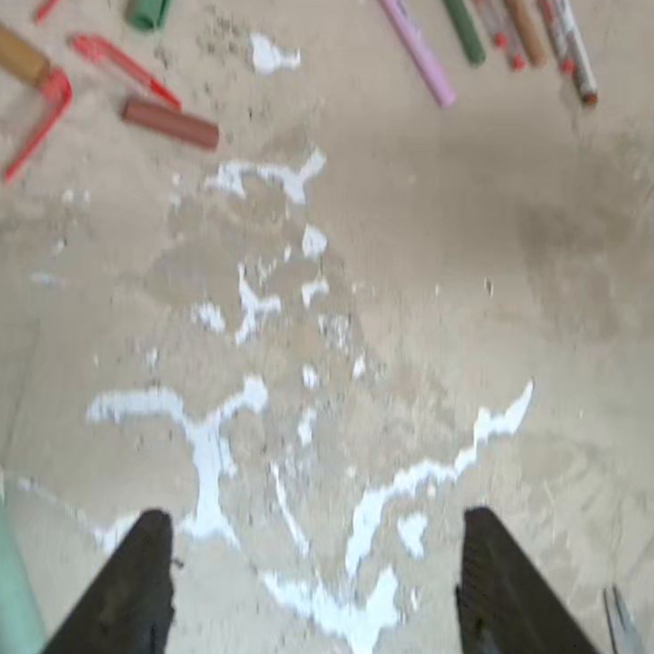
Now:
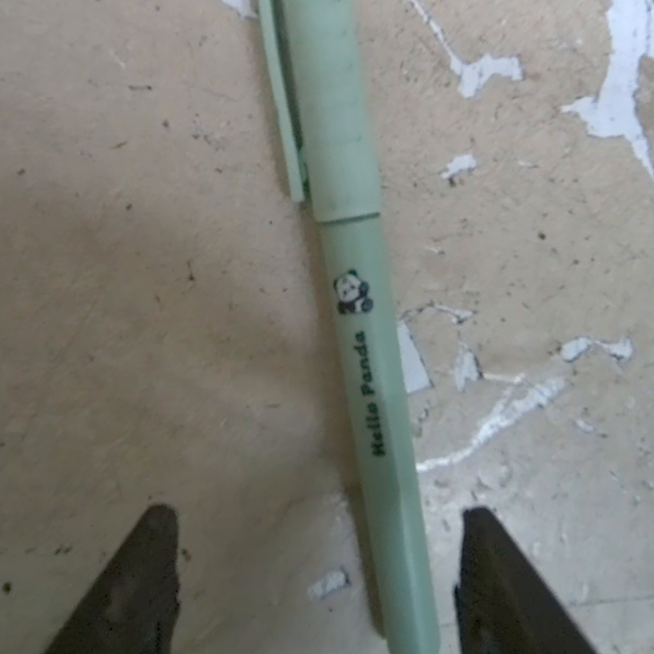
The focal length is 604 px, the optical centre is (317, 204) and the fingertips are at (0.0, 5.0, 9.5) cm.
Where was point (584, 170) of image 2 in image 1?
[195, 564]
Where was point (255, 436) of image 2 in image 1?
out of view
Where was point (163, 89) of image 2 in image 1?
out of view
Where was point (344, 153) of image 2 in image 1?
[21, 651]
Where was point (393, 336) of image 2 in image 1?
out of view
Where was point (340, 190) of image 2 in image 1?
out of view
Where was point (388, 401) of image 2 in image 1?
out of view
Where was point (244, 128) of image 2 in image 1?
out of view
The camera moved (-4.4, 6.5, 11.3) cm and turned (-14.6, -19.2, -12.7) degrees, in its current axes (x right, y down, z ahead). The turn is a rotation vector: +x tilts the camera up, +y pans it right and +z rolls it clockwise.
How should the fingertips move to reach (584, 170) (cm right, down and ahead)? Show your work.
Same point in image 1: (195, 564)
Lens distortion: small
With the camera's turn undone = (195, 564) rotated by (14.6, 19.2, 12.7) degrees = (350, 364)
Parallax in x = 350 - 584 = -234 px
Pixels from centre = 350 - 317 = 33 px
Depth = (focal length * move right - pixels from centre * move ahead) / parallax = (604 * (-4.4) - 33 * 11.3) / (-234) = (-2657.6 - 372.9) / (-234) = -3030.5 / (-234) = 13.0 cm
Right of the camera = (x - centre x) * depth / focal length = (584 - 317) * 13.0 / 604 = 5.7 cm
Down from the camera = (y - centre y) * depth / focal length = (170 - 204) * 13.0 / 604 = -0.7 cm
From the fingertips = (right, down, depth) - fingertips = (5.7, -0.7, 13.0) - (0.0, 5.0, 9.5) = (5.7, -5.7, 3.5) cm
Would the fingertips close on that exact spot? no
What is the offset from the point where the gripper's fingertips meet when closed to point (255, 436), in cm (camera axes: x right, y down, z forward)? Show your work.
Same point in image 1: out of view, so can't triangulate
Estimated depth ≈ 11.5 cm
Right of the camera ≈ -1.2 cm
Down from the camera ≈ 4.1 cm
From the fingertips = (right, down, depth) - fingertips = (-1.2, 4.1, 11.5) - (0.0, 5.0, 9.5) = (-1.2, -0.9, 2.0) cm
Would the fingertips close on that exact spot? no
